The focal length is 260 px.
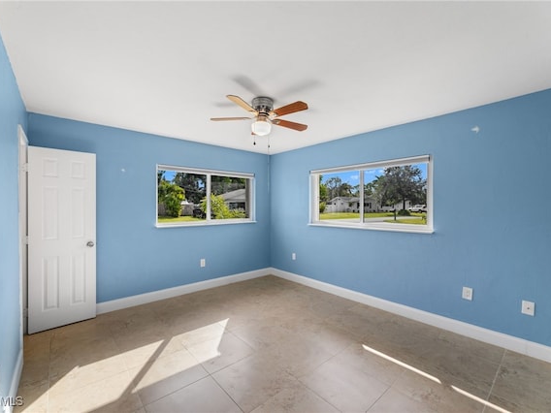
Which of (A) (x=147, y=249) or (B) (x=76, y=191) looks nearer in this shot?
(B) (x=76, y=191)

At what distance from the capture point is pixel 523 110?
2.49m

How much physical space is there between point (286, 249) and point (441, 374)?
297 centimetres

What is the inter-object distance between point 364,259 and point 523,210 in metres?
1.74

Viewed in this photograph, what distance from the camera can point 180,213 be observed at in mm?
4070

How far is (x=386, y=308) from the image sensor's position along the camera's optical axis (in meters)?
3.43

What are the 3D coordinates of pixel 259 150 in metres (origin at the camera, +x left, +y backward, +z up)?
(0.31, -4.83, 1.03)

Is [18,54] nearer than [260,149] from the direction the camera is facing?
Yes

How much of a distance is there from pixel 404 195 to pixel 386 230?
0.51m

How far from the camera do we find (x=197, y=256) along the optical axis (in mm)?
4110

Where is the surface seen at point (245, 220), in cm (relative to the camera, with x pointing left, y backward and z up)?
(56, -479, -26)

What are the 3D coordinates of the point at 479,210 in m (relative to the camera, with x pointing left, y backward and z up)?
(-2.07, -2.74, -0.04)

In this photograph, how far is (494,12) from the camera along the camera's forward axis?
1.45 metres

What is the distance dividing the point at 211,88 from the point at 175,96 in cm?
41

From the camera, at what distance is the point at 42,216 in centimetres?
273

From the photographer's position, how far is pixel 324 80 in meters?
2.18

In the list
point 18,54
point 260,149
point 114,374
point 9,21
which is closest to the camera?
point 9,21

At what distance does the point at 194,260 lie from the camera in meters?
4.07

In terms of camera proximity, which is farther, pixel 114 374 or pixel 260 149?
pixel 260 149

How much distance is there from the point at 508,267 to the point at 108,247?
442 centimetres

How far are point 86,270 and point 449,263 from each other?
4.16m

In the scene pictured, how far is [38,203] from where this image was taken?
2.72m

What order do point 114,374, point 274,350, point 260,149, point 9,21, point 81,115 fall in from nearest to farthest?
point 9,21 → point 114,374 → point 274,350 → point 81,115 → point 260,149
